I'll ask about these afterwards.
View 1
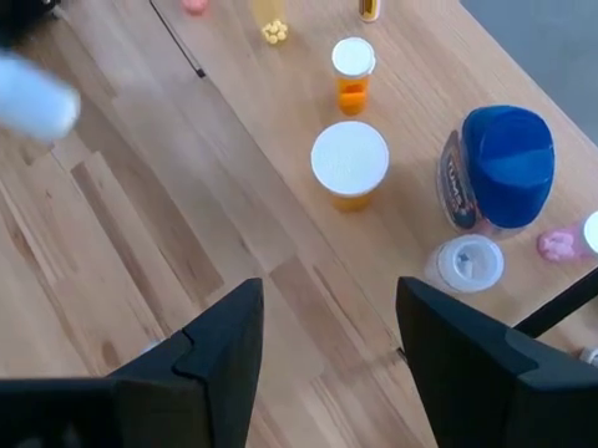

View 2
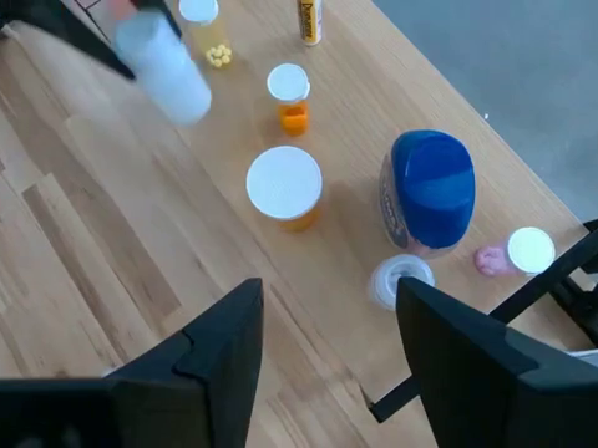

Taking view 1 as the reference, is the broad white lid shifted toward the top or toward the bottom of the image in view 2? Toward the bottom.
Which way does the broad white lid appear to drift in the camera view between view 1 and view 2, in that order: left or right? Right.
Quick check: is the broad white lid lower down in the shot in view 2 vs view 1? Yes.
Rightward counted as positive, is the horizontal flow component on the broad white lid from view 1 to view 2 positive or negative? Positive.
